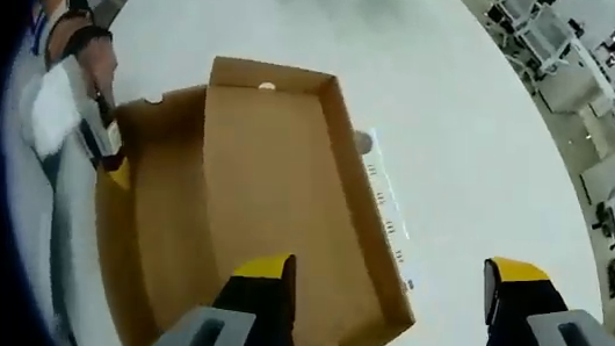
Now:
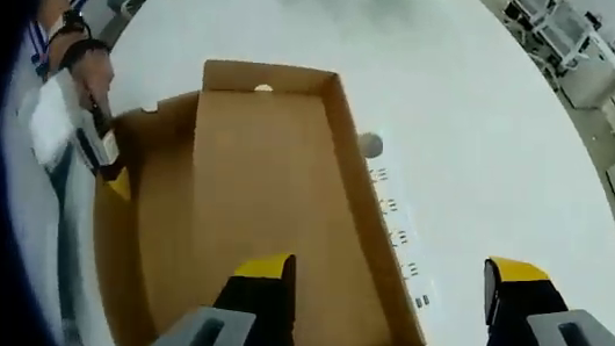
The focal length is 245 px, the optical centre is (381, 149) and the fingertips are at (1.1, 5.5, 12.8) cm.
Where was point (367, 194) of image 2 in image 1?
[362, 188]
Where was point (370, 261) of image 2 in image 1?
[363, 248]
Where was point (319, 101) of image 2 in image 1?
[316, 100]
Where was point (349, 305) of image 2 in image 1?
[346, 288]
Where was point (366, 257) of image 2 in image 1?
[359, 244]
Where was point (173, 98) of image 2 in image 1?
[178, 90]
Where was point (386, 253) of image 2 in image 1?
[379, 241]
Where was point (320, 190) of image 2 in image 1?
[320, 184]
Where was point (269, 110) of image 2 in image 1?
[271, 107]
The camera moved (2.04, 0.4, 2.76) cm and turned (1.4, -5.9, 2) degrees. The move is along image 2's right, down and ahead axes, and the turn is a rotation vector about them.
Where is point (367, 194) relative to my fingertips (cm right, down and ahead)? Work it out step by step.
In image 1: (362, 188)
Lens distortion: small
Corrected for the turn = (362, 188) rotated by (-1.4, 5.9, -2) degrees = (389, 194)
Shift in x = 389 - 367 = 22 px
Pixels from centre = 389 - 381 = 8 px
Depth = (focal length * move right - pixels from centre * move ahead) / shift = (245 * 2.04 - 8 * 2.76) / 22 = (499.8 - 22.08) / 22 = 477.72 / 22 = 21.7 cm
Right of the camera = (x - centre x) * depth / focal length = (367 - 381) * 21.7 / 245 = -1.2 cm
Down from the camera = (y - centre y) * depth / focal length = (194 - 149) * 21.7 / 245 = 4.0 cm
From the fingertips = (right, down, depth) - fingertips = (-1.2, 4.0, 21.7) - (1.1, 5.5, 12.8) = (-2.3, -1.5, 8.9) cm
Between the fingers? no
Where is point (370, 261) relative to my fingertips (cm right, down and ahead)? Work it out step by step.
In image 1: (363, 248)
Lens distortion: small
Corrected for the turn = (363, 248) rotated by (-1.4, 5.9, -2) degrees = (392, 255)
Shift in x = 392 - 370 = 22 px
Pixels from centre = 392 - 381 = 11 px
Depth = (focal length * move right - pixels from centre * move ahead) / shift = (245 * 2.04 - 11 * 2.76) / 22 = (499.8 - 30.36) / 22 = 469.44 / 22 = 21.3 cm
Right of the camera ≈ -1.0 cm
Down from the camera ≈ 10.6 cm
From the fingertips = (right, down, depth) - fingertips = (-1.0, 10.6, 21.3) - (1.1, 5.5, 12.8) = (-2.1, 5.1, 8.5) cm
Between the fingers? no
